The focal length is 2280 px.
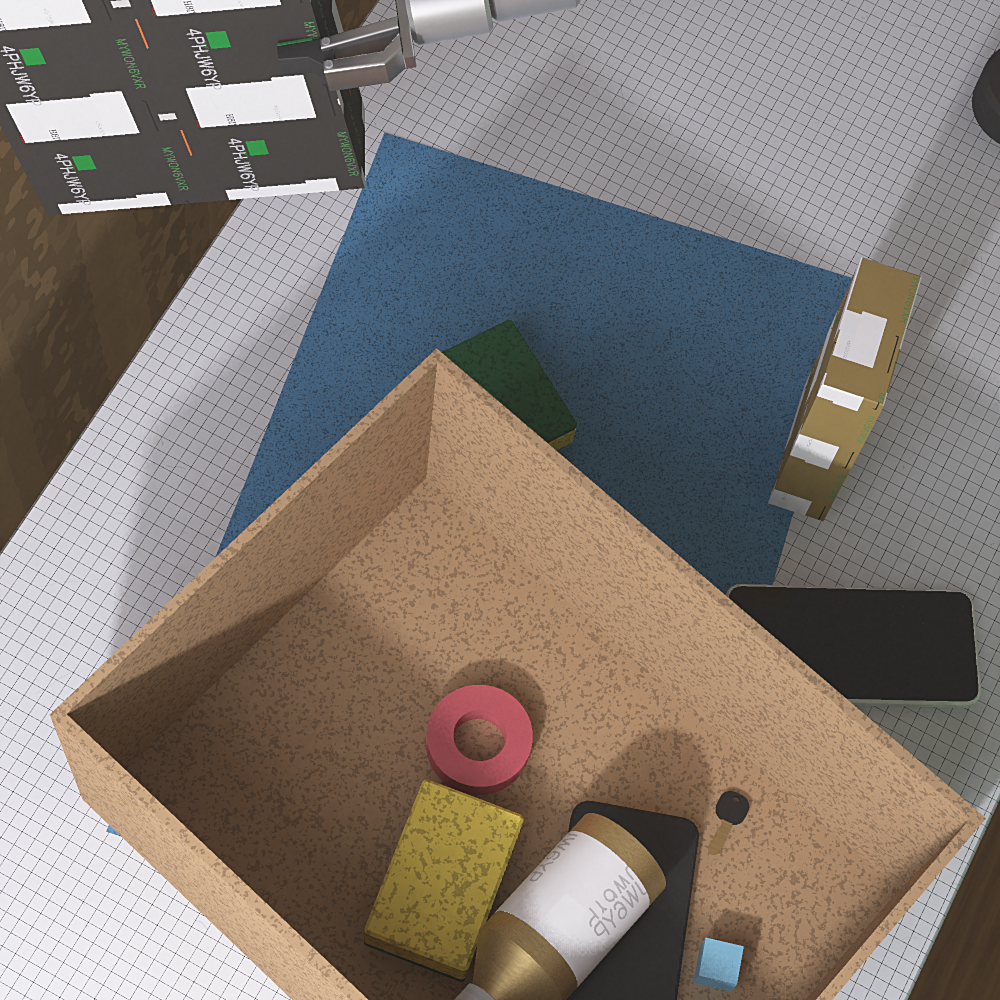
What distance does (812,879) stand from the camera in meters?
1.368

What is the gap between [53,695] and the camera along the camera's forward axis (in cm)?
138.4

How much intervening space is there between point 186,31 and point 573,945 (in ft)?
1.781

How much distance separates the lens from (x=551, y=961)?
126.4cm

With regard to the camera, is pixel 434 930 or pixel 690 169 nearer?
pixel 434 930

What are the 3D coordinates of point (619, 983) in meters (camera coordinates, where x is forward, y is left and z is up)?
(1.328, -0.070, -0.281)

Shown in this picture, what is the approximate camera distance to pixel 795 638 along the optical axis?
55.93 inches

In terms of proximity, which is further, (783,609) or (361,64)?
(783,609)

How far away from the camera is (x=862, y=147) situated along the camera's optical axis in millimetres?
1572

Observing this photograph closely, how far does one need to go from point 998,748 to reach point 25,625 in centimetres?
60.4

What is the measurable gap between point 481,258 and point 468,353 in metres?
0.089

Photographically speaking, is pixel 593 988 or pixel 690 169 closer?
pixel 593 988

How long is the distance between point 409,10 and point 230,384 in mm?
339

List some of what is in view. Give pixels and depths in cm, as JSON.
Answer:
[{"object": "box", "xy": [845, 388], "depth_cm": 130.1}]

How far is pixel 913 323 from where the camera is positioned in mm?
1522

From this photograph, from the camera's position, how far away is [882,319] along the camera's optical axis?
1320 mm

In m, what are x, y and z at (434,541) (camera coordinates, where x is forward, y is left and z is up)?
(1.435, 0.041, -0.026)

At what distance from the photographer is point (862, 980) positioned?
1.350 m
